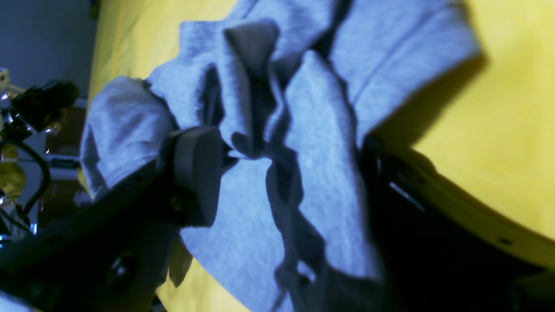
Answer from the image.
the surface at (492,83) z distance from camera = 7.9cm
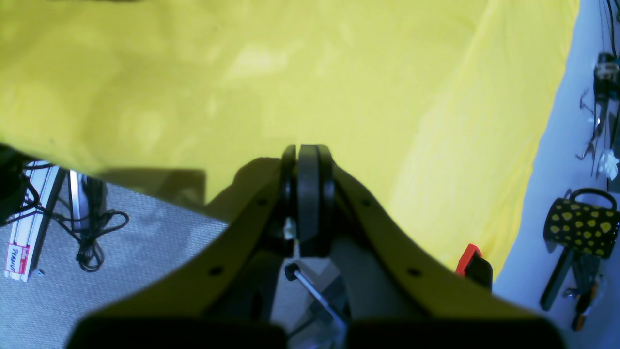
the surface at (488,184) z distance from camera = 31.2cm
